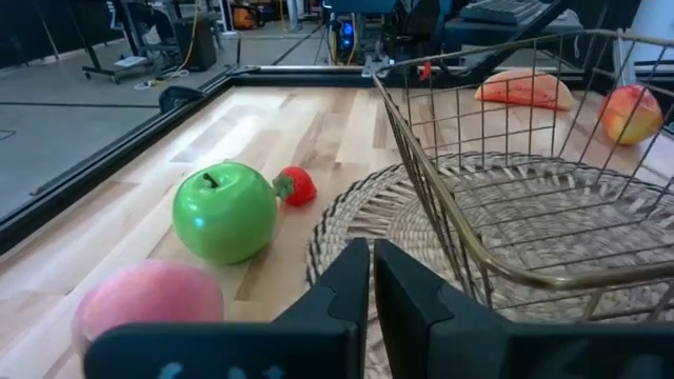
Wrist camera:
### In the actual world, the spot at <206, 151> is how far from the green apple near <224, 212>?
Roughly 234 millimetres in a straight line.

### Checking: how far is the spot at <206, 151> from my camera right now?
It's about 436 millimetres away.

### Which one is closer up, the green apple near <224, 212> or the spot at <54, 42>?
Should be the green apple near <224, 212>.

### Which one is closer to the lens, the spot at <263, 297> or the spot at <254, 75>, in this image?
Going with the spot at <263, 297>.

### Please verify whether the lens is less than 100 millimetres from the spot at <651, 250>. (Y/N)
N.

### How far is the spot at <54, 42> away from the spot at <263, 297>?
roughly 4426 millimetres

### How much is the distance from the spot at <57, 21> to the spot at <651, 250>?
I'd say 4555 millimetres.

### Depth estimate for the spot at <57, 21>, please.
Its depth is about 3265 millimetres.

